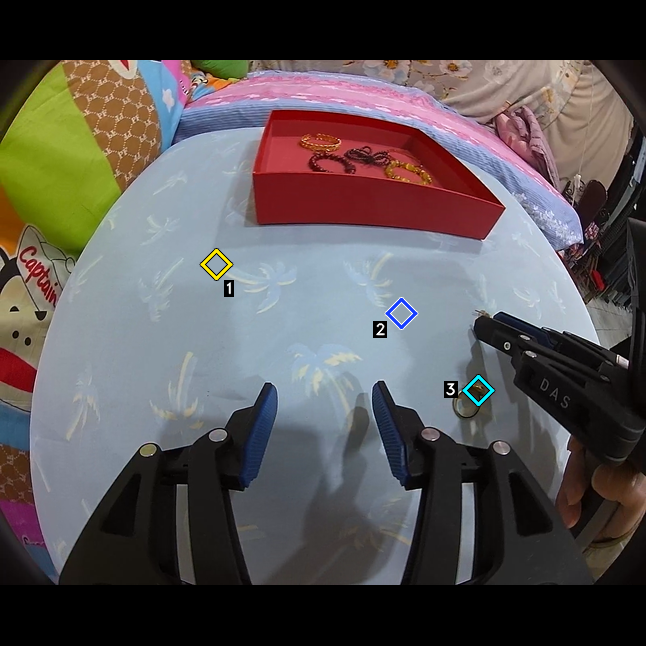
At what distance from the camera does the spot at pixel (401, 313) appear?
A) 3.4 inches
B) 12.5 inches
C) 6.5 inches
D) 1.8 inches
C
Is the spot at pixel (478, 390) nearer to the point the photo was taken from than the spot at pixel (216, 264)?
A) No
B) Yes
B
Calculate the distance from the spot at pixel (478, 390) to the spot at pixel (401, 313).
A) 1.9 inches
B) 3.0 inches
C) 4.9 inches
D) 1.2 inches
B
